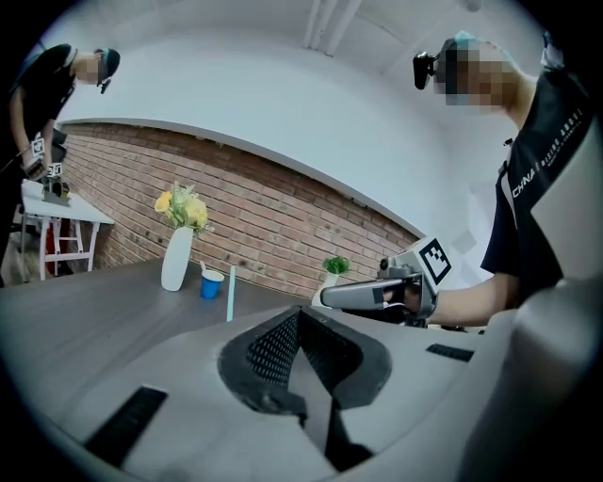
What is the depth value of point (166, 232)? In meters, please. about 0.618 meters
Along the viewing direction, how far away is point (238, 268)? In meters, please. about 0.715 meters
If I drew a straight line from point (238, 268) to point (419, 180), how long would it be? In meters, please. about 1.408 meters
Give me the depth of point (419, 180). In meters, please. about 0.868 meters
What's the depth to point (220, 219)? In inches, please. about 27.4 inches
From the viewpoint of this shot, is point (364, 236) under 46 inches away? yes
